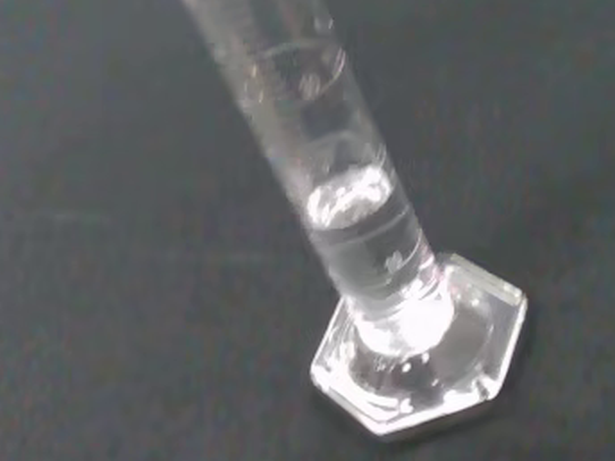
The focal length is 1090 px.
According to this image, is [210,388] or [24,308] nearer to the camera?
[210,388]

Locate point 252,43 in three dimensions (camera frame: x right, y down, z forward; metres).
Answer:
(-0.011, -0.039, 0.232)

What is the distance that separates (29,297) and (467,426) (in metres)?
0.18

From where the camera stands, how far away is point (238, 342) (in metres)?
0.33

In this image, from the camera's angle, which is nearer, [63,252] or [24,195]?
[63,252]

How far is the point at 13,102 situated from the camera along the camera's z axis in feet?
1.63

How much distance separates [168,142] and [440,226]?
0.14 m

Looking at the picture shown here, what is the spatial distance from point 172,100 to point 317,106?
0.21 metres

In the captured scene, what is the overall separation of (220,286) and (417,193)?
70mm

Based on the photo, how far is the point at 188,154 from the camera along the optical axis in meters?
0.41

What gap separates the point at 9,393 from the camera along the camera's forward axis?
355mm

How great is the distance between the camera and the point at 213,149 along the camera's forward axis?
1.351 ft

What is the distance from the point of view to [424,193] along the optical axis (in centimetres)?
35.0

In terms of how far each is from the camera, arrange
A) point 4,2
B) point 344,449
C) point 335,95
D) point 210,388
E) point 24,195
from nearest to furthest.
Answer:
point 335,95 → point 344,449 → point 210,388 → point 24,195 → point 4,2

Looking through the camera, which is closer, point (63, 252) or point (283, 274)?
point (283, 274)

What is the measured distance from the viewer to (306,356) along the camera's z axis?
12.51 inches

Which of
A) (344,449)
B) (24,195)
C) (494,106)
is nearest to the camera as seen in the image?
(344,449)

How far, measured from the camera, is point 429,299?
0.952 ft

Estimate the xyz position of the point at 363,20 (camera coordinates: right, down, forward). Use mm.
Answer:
(22, -83, 437)

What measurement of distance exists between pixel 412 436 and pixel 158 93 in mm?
223

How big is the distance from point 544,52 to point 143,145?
0.514 feet

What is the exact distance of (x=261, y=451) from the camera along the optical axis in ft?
0.98

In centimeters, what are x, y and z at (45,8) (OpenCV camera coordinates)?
(-13.0, -11.0, 55.4)
